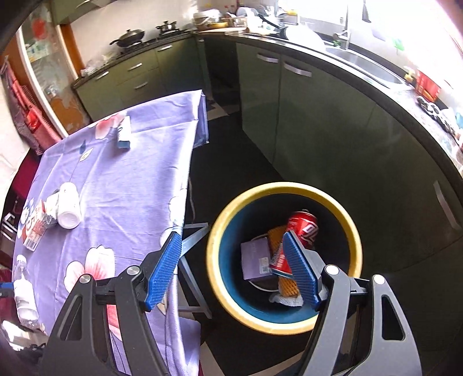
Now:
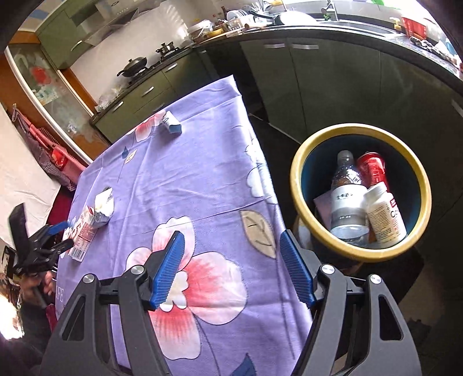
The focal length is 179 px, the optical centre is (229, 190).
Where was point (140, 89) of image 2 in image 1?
[128, 63]
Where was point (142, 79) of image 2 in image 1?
[133, 53]
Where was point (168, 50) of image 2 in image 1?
[169, 29]
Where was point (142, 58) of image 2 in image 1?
[140, 31]
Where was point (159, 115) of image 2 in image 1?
[119, 117]
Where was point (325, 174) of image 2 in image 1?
[260, 224]
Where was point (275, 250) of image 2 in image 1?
[166, 309]
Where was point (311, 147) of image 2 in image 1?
[244, 204]
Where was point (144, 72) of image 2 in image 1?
[138, 46]
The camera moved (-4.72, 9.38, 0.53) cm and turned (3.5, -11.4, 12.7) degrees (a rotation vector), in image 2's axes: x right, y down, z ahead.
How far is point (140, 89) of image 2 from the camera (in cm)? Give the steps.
In image 1: (128, 63)
Lens distortion: too large to triangulate
Depth by eye ≈ 138.8 cm
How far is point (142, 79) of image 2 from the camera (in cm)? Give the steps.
In image 1: (133, 53)
Lens distortion: too large to triangulate
Depth by eye ≈ 133.7 cm
